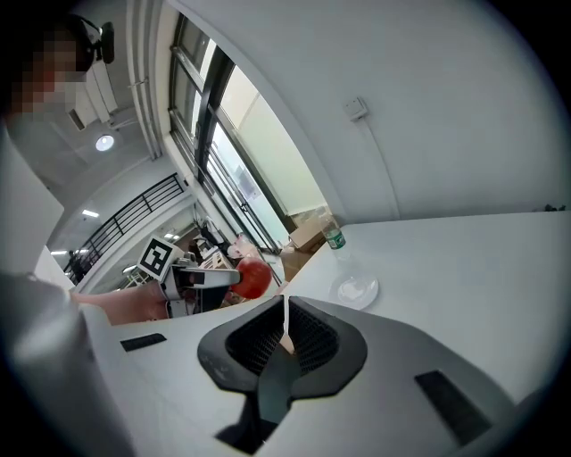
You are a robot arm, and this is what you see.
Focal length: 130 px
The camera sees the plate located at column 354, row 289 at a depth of 35.0 centimetres.
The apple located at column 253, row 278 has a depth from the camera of 22.1 centimetres.
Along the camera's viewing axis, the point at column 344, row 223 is 77.5 centimetres out.
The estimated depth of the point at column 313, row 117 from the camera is 52.3 centimetres.
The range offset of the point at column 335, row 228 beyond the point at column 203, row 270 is 25.7 centimetres.
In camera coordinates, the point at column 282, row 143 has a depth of 102.2 centimetres.
